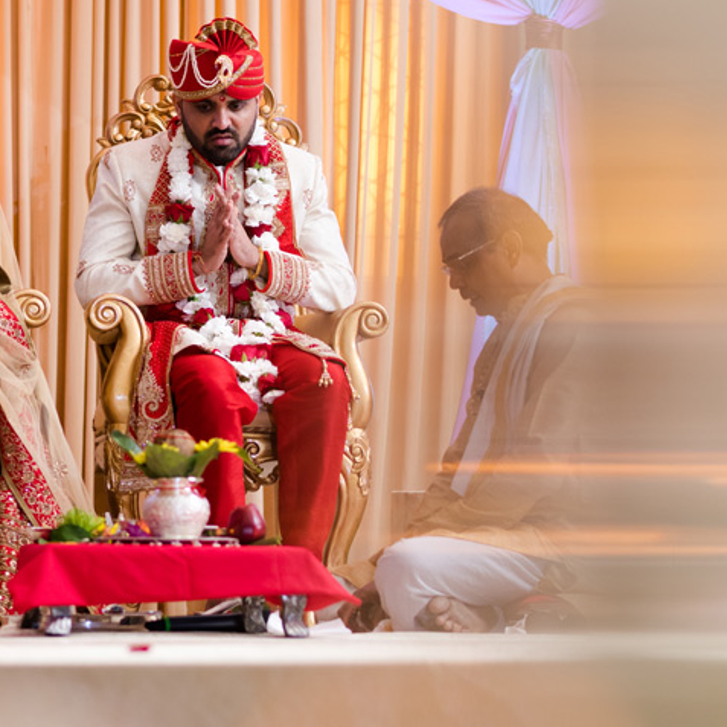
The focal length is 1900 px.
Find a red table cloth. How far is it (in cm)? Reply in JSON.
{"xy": [165, 573], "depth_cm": 367.2}
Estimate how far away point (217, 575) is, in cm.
368.2
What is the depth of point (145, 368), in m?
4.558
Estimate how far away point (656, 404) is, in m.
1.737
